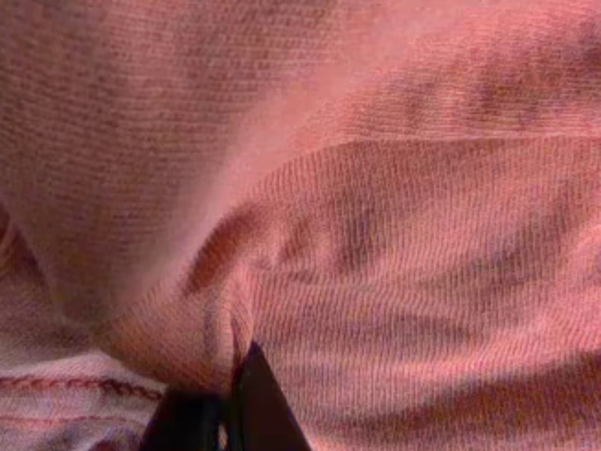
pointing at the cloth at (x=160, y=96): required horizontal and vertical move
(in centimeters)
0.7 cm left, 4.8 cm up.

